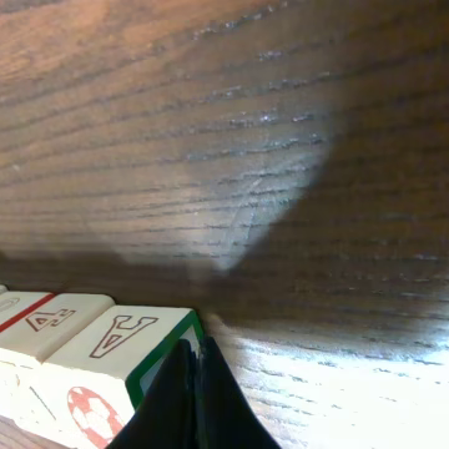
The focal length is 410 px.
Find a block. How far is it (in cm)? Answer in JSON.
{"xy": [94, 379], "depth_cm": 9.1}
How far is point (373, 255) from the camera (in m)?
0.077
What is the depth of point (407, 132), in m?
0.067
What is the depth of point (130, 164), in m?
0.101
